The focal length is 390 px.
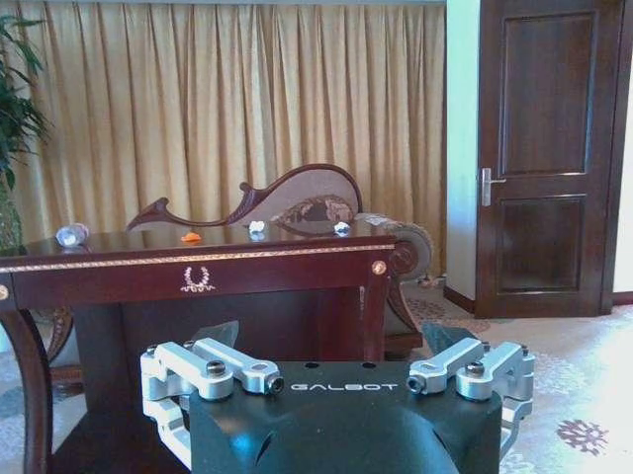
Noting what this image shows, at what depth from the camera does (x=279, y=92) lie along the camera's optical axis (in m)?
3.16

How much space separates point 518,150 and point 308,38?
6.085 feet

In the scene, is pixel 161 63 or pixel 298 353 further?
pixel 161 63

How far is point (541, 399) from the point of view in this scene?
1657mm

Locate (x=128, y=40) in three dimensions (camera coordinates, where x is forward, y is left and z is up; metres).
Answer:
(2.938, 1.413, 1.527)

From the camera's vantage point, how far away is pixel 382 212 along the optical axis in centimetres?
340.5

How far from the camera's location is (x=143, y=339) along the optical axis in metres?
1.55

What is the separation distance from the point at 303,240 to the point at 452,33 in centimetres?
243.2

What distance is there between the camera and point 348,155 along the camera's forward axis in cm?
330.1

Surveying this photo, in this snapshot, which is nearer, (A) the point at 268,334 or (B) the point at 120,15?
(A) the point at 268,334

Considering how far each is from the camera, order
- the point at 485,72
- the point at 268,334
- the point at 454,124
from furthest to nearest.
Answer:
1. the point at 454,124
2. the point at 485,72
3. the point at 268,334

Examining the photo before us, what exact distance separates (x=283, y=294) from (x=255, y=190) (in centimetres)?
128.2

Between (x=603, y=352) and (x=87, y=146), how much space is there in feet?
12.15

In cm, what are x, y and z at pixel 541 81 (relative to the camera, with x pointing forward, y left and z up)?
(235.8, -140.6, 97.5)

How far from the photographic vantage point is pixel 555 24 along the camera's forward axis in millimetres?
2303

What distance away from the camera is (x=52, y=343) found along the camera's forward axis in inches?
69.74

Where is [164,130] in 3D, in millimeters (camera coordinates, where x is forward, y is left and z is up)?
(3069, 1177, 870)

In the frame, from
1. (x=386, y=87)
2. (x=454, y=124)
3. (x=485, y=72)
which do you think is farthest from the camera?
(x=386, y=87)

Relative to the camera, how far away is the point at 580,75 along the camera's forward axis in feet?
7.67

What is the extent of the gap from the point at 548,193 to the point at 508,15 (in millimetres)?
1115

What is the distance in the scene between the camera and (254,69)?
3057 mm

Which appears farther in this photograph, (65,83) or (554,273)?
(65,83)

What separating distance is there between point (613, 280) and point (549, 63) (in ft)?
4.81
